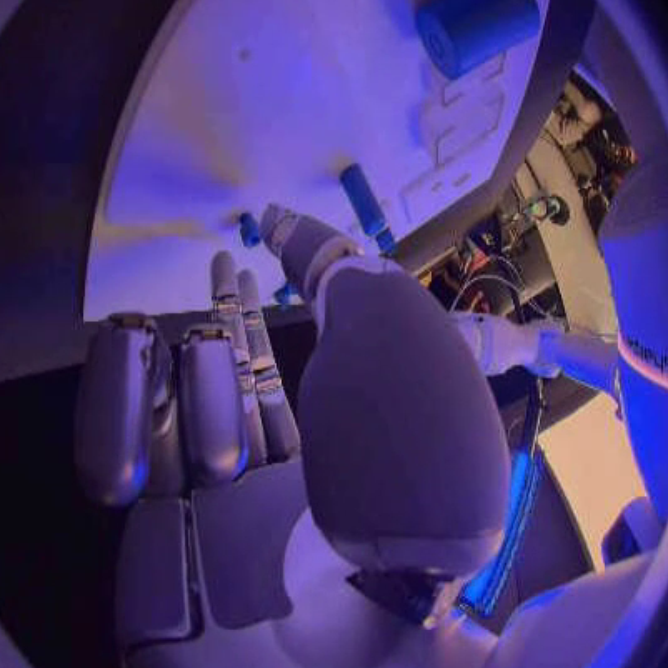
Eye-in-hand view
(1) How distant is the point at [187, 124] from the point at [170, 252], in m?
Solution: 0.079
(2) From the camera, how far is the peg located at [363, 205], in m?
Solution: 0.133
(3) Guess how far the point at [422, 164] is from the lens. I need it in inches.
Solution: 7.4
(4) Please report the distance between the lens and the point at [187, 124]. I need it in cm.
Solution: 6.3
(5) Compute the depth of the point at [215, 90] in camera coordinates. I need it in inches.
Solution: 2.4
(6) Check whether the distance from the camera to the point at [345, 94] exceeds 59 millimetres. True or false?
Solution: true
